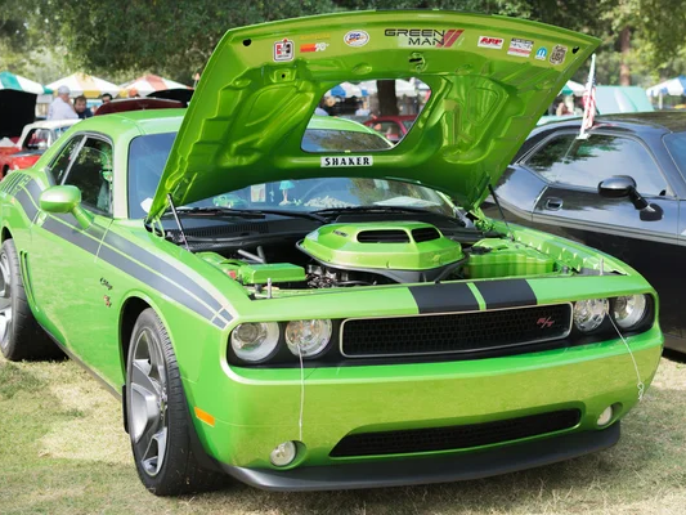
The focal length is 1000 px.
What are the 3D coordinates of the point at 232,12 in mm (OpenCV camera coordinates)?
(-1971, -4367, 17741)

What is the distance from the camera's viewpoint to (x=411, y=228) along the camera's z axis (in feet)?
13.2

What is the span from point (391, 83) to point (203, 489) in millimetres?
18064

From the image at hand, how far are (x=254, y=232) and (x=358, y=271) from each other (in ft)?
2.39

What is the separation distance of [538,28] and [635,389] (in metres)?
1.51

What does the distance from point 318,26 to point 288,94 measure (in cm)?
52

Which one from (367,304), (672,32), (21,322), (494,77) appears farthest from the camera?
(672,32)

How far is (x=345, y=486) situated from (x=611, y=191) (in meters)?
3.26

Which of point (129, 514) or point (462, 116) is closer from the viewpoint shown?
point (129, 514)

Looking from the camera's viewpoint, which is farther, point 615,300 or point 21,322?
point 21,322

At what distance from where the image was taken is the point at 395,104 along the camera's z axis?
69.0 ft

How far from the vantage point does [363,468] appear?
3500mm

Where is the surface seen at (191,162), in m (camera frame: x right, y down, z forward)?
(-0.63, -0.40, 4.16)

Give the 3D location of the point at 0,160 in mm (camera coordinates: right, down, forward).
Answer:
(-5326, -1512, 15509)

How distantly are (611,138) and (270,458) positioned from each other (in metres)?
4.11

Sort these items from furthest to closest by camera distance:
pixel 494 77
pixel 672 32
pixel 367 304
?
pixel 672 32
pixel 494 77
pixel 367 304

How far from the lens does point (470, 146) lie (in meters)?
4.83

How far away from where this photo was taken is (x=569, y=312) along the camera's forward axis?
3.82 meters

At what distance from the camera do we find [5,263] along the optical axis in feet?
20.1

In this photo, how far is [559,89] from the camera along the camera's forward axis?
4.52 metres

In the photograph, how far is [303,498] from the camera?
388cm

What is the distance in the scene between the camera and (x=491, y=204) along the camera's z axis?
7247 millimetres

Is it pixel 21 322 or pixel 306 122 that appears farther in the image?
pixel 21 322
